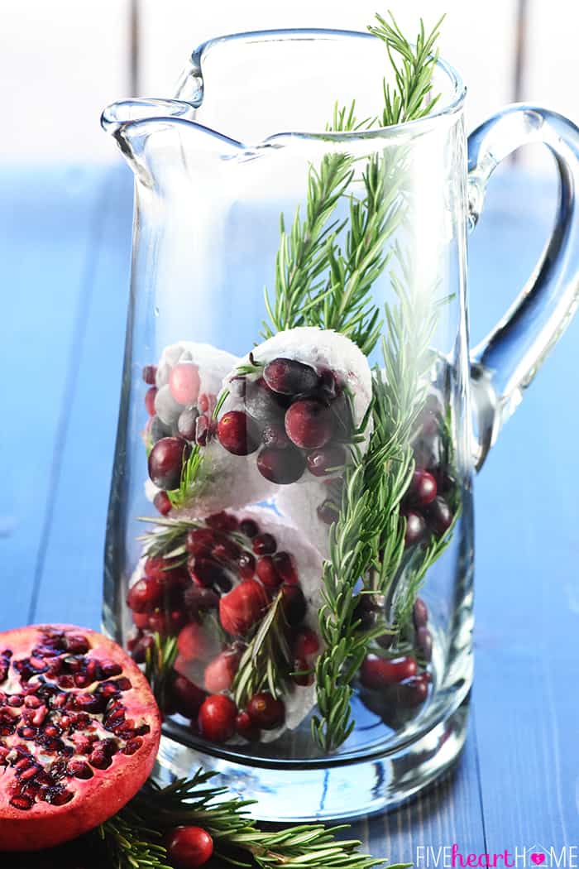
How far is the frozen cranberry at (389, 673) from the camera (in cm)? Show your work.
Edge pixels: (360, 671), (417, 673)
Actual span ≈ 2.1 cm
Span in pixels = √((417 - 360)² + (673 - 671)²) = 57 px
Focal length ≈ 2010 px
Depth = focal length × actual span / span in pixels = 2010 × 2.1 / 57 = 74.1 cm
